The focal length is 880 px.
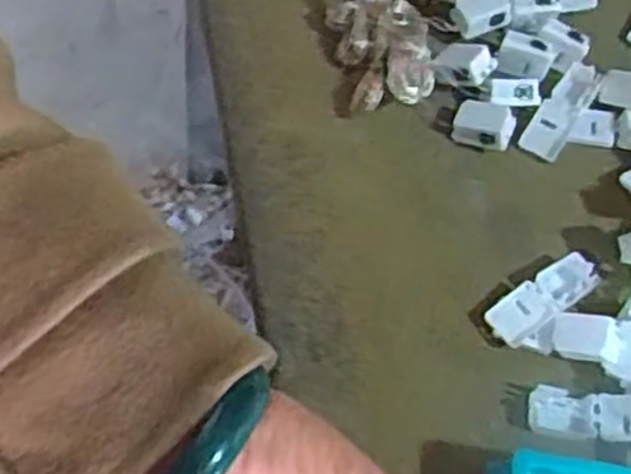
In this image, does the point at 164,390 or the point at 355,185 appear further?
the point at 355,185

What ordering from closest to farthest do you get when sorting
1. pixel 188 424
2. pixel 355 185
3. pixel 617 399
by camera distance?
pixel 188 424, pixel 617 399, pixel 355 185

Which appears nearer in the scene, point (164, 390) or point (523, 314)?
point (164, 390)

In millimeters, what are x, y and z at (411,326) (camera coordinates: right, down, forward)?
(42, 39, 382)

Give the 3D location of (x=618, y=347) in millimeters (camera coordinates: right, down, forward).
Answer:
(125, 45, 366)

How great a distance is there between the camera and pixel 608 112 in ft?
1.432

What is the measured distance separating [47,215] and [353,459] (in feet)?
0.379

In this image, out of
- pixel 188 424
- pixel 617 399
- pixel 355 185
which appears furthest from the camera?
pixel 355 185

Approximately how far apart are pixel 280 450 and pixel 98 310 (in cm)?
6.5

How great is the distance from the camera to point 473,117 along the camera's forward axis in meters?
0.419

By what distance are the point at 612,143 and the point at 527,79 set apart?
53mm

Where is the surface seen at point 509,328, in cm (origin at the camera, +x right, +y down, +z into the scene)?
(8.3, 3.9, 38.0)

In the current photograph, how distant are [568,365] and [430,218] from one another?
8.8 centimetres

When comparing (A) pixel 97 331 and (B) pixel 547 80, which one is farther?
(B) pixel 547 80

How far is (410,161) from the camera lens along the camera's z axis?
415 millimetres

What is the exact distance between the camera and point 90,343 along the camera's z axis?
246 millimetres

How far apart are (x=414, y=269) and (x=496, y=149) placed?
0.245 ft

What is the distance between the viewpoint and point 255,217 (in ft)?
1.304

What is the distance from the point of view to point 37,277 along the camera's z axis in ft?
0.811

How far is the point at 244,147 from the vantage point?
1.347ft

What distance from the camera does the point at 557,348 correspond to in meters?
0.375

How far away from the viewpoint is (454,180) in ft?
1.359
